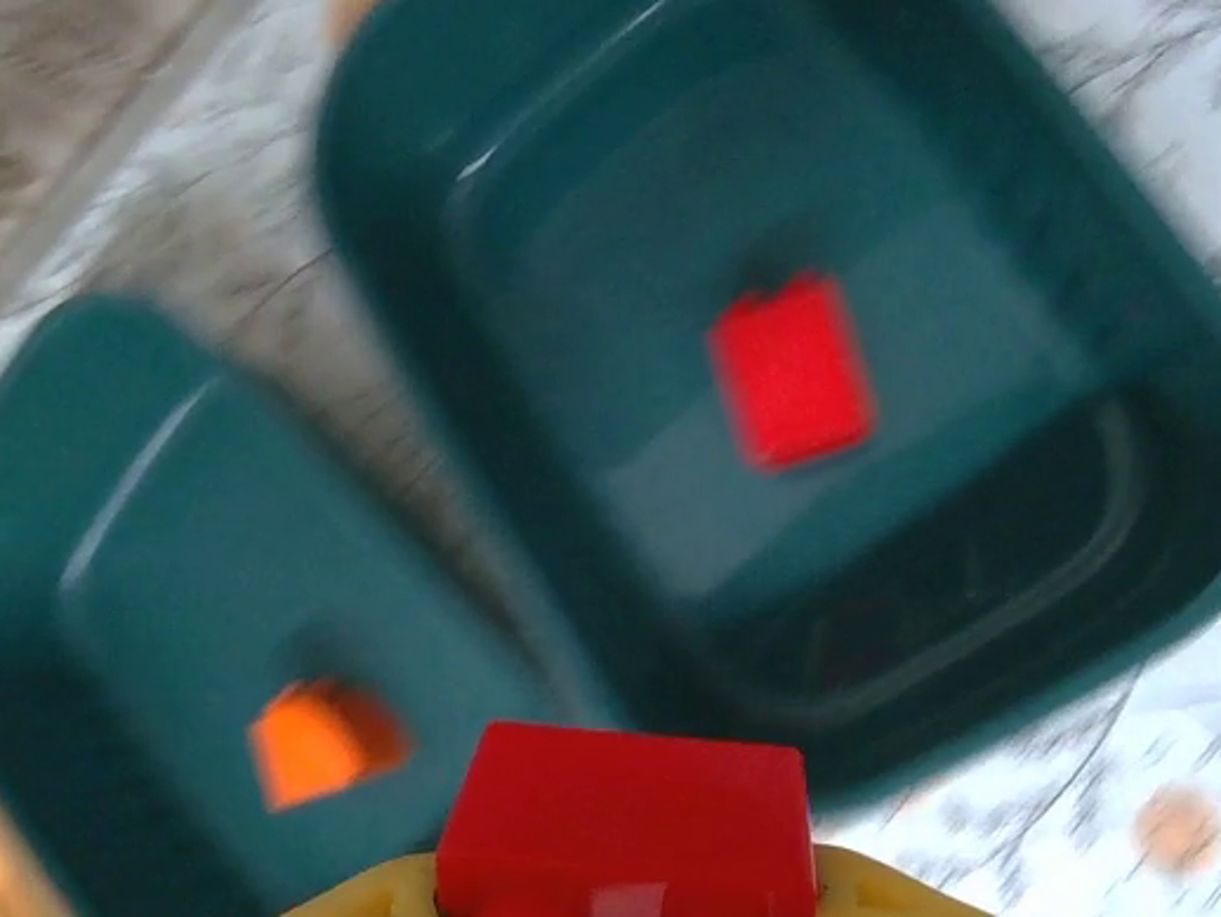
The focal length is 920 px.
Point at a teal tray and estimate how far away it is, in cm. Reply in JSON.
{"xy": [559, 175], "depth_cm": 29.4}
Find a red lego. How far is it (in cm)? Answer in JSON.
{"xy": [628, 889], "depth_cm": 7.2}
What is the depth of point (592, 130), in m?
0.290
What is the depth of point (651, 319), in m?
0.285
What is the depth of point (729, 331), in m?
0.247
